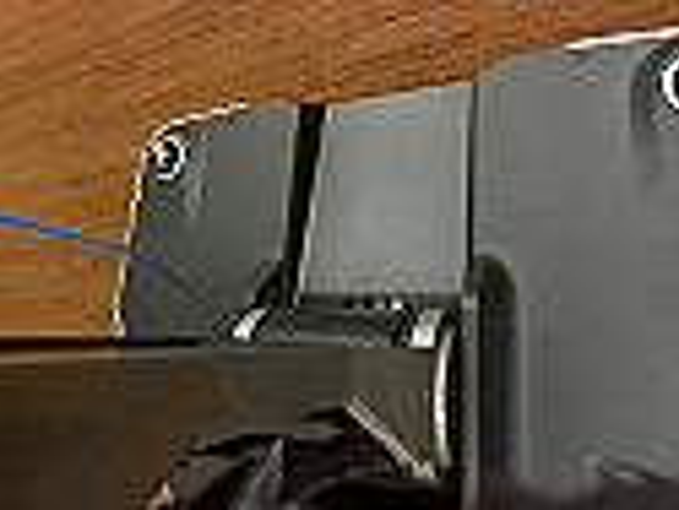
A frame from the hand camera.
> How far does the camera sit from the spot at pixel (x=143, y=415)?
Approximately 6.4 in.
> So how far is the spot at pixel (x=415, y=100) from the spot at pixel (x=143, y=415)?
Approximately 17.2 in.
> Is the spot at pixel (x=35, y=78) at a shallower depth than the spot at pixel (x=78, y=349)?
No.
> What's the depth to the spot at pixel (x=122, y=463)?
Approximately 6.1 in.
> Find the depth of the spot at pixel (x=535, y=355).
Approximately 15.0 in.
